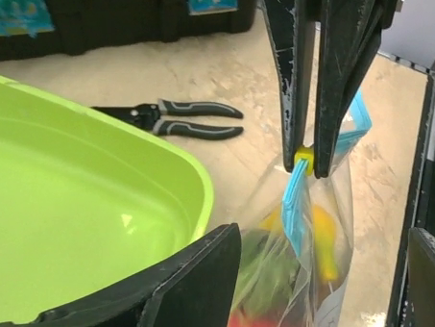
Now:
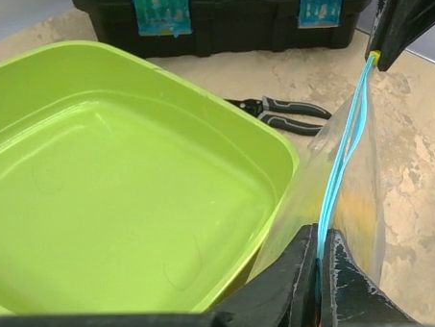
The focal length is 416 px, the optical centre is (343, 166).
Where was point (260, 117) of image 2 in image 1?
[158, 127]
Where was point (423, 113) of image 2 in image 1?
hidden
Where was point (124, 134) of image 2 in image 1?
out of view
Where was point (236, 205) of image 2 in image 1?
[142, 235]
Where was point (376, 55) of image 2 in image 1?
moved
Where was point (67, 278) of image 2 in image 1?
out of view
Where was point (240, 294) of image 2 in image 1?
on the gripper
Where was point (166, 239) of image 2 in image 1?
[57, 294]
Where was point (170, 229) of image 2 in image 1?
[60, 280]
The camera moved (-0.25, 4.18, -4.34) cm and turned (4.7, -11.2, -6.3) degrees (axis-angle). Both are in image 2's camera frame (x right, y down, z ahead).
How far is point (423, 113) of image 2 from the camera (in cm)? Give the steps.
Same point in image 1: hidden, so can't triangulate
Depth by eye ≈ 66.0 cm
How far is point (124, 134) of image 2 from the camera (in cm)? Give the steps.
Same point in image 1: out of view, so can't triangulate
Depth by eye ≈ 51.9 cm
